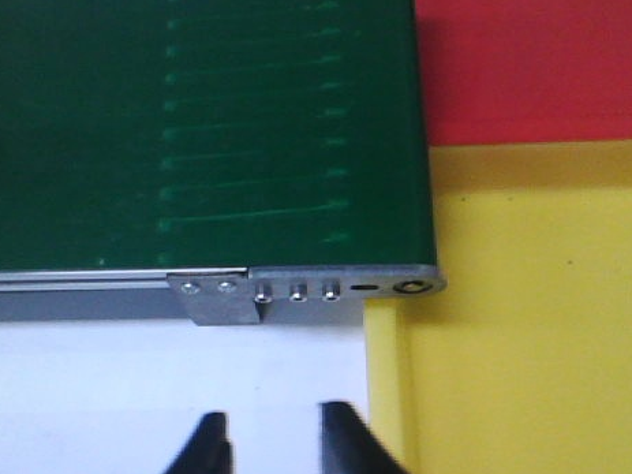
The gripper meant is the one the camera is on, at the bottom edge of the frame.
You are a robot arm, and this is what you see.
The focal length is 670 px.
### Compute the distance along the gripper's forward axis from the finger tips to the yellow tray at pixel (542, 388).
180 millimetres

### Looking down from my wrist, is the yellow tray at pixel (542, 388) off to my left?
No

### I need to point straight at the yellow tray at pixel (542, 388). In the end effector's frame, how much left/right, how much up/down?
Right by 123 millimetres, down by 89 millimetres

